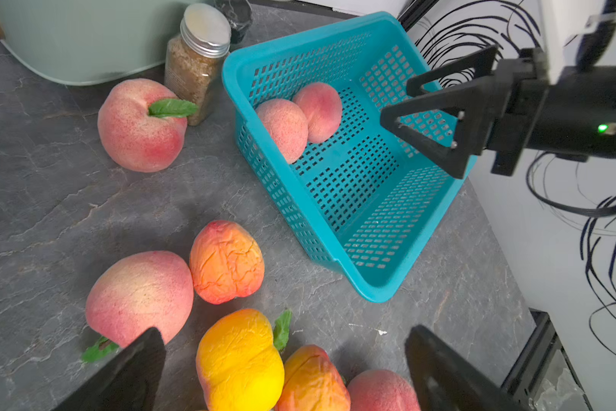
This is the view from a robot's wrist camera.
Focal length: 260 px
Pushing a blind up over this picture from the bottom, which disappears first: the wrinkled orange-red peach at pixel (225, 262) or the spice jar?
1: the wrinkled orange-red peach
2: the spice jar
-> 1
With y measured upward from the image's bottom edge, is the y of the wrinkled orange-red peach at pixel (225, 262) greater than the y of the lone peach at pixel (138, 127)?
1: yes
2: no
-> 2
